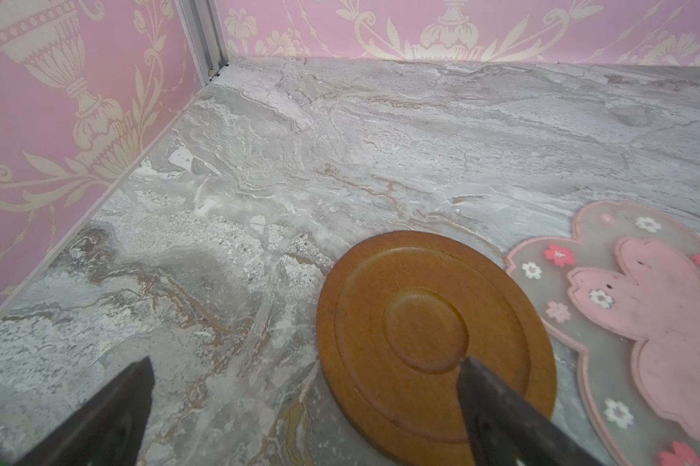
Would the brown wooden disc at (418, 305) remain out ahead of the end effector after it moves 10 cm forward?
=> Nope
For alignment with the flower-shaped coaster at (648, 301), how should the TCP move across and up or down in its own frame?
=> 17.9 cm to the right, 3.1 cm down
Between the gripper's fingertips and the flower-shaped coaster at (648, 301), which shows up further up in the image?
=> The flower-shaped coaster at (648, 301)
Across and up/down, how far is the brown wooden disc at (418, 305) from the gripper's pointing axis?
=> 6.0 cm to the right, 3.5 cm down
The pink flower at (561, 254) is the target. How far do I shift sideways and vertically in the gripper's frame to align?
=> 15.1 cm to the right, 2.4 cm down
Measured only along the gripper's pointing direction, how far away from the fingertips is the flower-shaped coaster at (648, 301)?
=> 6.0 cm
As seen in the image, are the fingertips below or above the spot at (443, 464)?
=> Above
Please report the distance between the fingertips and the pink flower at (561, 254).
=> 17.6 cm
